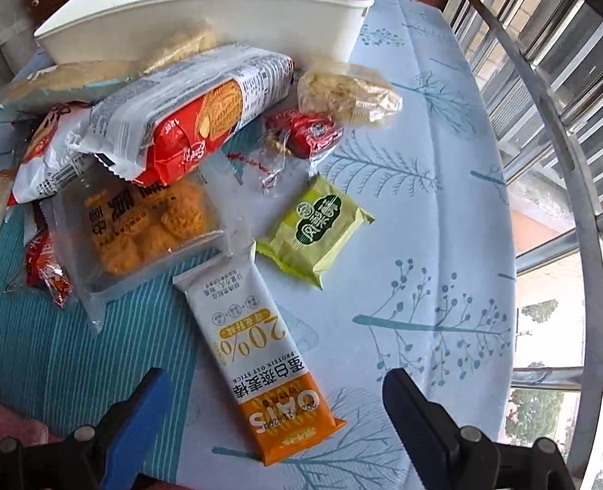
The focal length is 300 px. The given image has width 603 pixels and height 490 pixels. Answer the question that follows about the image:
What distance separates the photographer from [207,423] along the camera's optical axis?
152mm

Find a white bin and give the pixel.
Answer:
(226, 8)

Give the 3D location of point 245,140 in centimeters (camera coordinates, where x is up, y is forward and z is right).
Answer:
(8.0, 21.8, -4.1)

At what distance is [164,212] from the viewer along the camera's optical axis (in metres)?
0.15

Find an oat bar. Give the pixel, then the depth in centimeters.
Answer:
[261,357], 15.1 centimeters

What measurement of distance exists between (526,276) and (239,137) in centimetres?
30.6

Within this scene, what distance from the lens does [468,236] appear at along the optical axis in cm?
21.4

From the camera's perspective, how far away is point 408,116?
0.25m

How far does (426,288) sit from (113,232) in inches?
7.95

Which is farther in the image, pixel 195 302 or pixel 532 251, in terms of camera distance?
pixel 532 251

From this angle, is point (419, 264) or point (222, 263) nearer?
point (222, 263)

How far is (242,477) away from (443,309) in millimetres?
175

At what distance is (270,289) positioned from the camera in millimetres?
184

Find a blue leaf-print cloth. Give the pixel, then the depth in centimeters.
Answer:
(433, 225), 21.2 centimeters

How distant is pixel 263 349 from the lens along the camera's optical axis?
0.501 ft

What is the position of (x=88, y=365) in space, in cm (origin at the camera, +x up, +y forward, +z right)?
(-7.7, 15.4, -14.3)

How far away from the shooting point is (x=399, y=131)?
240 millimetres

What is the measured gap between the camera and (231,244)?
0.16 metres

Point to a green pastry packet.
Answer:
(316, 230)

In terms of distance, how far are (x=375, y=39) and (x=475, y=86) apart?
0.13 metres

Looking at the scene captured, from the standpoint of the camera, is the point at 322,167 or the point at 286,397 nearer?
the point at 286,397
